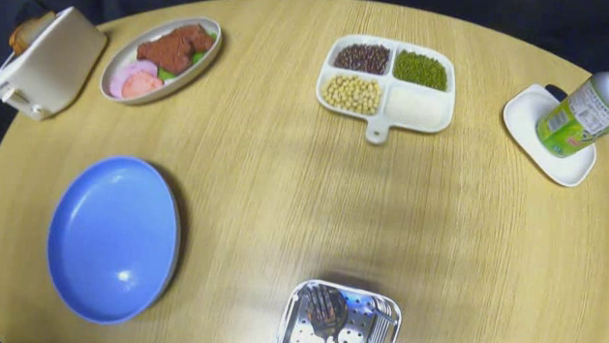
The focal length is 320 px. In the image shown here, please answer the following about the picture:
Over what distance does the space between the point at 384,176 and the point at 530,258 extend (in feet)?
0.603

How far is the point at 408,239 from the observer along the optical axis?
28.0 centimetres

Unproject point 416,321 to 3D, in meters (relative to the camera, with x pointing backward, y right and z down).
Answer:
(-0.245, 0.105, 0.151)

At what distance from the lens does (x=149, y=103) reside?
393 millimetres

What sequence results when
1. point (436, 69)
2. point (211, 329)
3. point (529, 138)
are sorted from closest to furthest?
1. point (211, 329)
2. point (529, 138)
3. point (436, 69)

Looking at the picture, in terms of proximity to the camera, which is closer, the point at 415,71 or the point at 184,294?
the point at 184,294

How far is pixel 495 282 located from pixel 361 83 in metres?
0.277

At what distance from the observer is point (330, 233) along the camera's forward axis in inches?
11.41

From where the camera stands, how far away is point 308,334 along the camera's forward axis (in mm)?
230

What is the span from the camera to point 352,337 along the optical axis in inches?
9.16

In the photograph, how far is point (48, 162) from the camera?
1.253 feet

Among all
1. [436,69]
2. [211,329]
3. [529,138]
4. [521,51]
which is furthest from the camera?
[521,51]

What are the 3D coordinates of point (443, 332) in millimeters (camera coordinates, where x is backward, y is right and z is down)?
(-237, 132, 163)

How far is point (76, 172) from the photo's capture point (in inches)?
14.25

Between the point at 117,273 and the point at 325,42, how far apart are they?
1.360 feet

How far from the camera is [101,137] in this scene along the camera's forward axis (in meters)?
0.381

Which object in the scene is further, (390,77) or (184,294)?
(390,77)

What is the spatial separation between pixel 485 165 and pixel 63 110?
63.0 centimetres

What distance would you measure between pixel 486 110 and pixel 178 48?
1.322 feet

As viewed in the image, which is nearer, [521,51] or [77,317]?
[77,317]

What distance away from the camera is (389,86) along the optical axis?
0.336 metres

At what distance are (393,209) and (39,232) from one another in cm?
46.9

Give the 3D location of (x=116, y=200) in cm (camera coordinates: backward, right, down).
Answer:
(-32.4, -21.8, 2.4)
